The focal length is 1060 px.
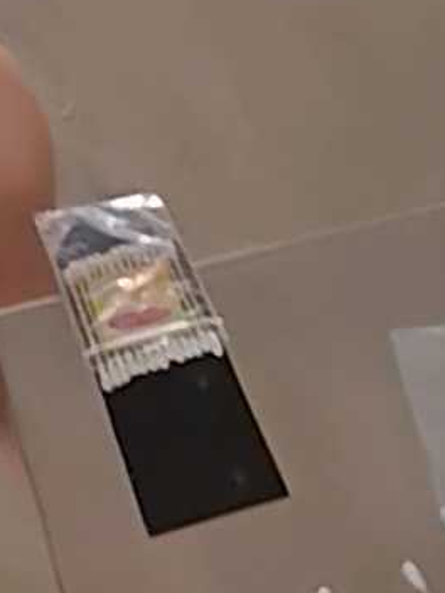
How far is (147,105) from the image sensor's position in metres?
1.59

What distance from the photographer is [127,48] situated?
1639 millimetres

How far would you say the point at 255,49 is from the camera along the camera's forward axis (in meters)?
1.66

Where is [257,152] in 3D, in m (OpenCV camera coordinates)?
(0.050, -0.211, 1.595)

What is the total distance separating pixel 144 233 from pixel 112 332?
6.4 centimetres

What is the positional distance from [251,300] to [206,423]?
7.2 centimetres

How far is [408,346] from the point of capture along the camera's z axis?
48.8 cm

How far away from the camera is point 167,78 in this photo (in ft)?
5.28

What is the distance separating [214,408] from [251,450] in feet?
0.09

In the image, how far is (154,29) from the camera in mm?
1655

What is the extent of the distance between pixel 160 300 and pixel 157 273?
16 mm

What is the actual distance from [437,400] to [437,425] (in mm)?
14

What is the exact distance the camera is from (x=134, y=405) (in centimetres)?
45.9

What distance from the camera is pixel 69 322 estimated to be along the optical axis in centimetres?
48.6

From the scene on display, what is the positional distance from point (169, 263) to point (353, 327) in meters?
0.09

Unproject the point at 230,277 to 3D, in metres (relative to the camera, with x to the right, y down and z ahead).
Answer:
(0.003, -0.009, 0.511)

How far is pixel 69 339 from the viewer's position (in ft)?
1.57

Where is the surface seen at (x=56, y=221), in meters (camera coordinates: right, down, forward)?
(-0.082, -0.037, 0.523)
